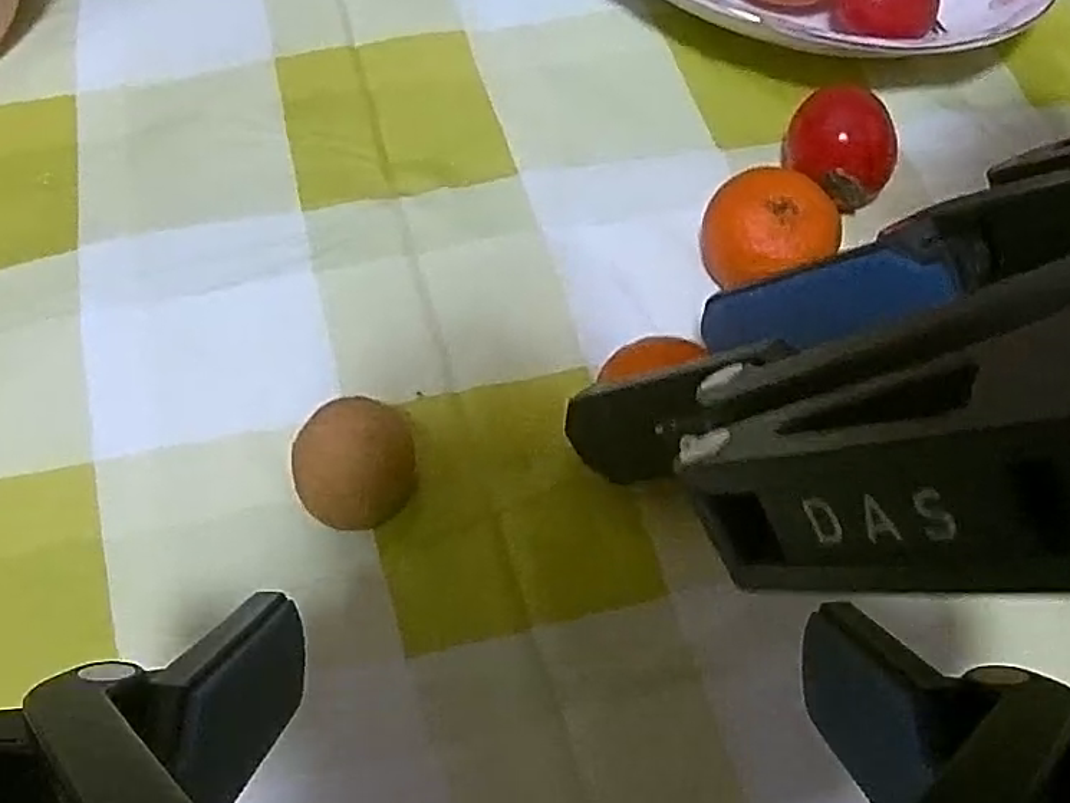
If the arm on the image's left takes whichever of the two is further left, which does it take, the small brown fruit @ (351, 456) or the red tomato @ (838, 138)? The small brown fruit
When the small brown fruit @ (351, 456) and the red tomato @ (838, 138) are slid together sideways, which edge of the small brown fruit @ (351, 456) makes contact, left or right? Right
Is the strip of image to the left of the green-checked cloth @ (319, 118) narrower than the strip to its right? Yes
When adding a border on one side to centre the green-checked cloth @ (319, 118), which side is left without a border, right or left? Right
